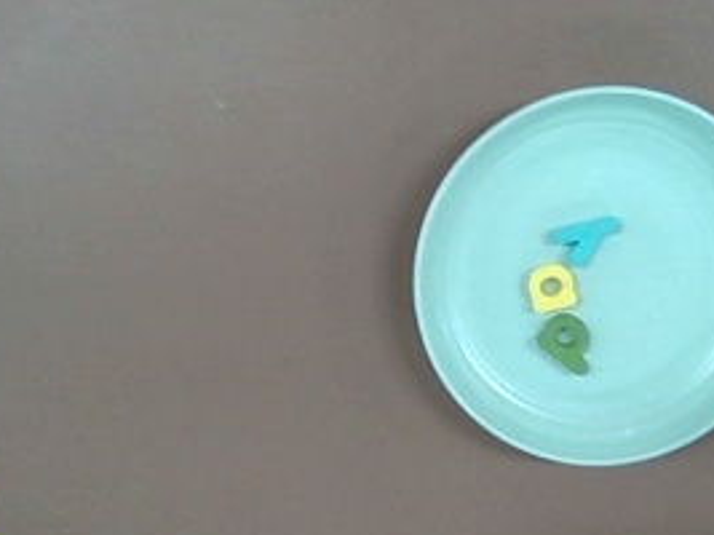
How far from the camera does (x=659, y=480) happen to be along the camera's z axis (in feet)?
1.882

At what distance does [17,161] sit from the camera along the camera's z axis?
577 millimetres

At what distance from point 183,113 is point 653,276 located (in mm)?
267

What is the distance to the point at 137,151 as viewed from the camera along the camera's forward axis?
572 millimetres

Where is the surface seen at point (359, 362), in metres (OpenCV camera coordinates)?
(0.002, 0.054, 0.578)

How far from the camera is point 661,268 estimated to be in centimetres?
55.6

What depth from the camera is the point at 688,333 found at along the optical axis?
1.834ft

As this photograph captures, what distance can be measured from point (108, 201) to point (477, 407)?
0.230 meters

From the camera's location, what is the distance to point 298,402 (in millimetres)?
583

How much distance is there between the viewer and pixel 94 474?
59.5 centimetres

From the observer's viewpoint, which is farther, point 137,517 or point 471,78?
point 137,517

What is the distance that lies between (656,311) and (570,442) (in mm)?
85

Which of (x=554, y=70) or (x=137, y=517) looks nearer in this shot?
(x=554, y=70)

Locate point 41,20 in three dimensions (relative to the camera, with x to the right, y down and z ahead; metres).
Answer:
(-0.165, -0.128, 0.568)

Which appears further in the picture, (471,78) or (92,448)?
(92,448)

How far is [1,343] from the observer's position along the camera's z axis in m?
0.590

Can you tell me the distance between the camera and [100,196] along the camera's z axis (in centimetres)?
57.6

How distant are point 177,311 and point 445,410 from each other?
159 mm

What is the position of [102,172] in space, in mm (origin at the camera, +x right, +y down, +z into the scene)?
(-137, -50, 575)

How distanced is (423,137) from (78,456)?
0.874 ft

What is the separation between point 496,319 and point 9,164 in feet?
0.910
